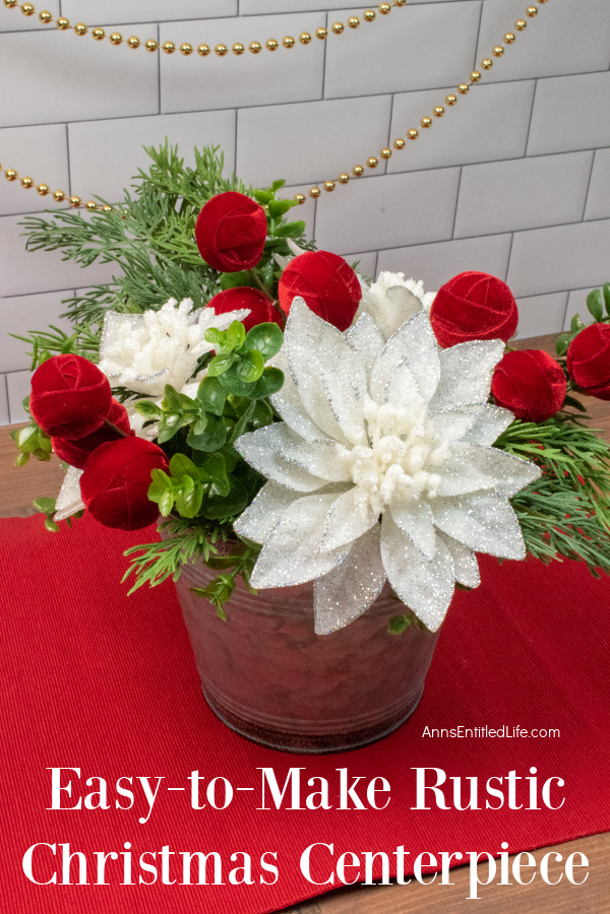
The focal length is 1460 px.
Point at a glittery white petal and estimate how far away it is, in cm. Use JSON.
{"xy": [325, 374], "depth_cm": 64.2}
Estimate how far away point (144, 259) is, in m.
0.797
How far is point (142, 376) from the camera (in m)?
0.652
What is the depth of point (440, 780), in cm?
75.9
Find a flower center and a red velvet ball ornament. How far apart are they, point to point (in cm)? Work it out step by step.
Flower center: pixel (398, 456), depth ≈ 61.8 cm
Red velvet ball ornament: pixel (122, 482), depth ≈ 61.5 cm
Difference in the image plane ≈ 11.7 cm
Depth difference = 61.8 − 61.5 = 0.3 cm
Straight-line distance = √(difference in the image plane² + depth difference²) = √(11.7² + 0.3²) = 11.7 cm
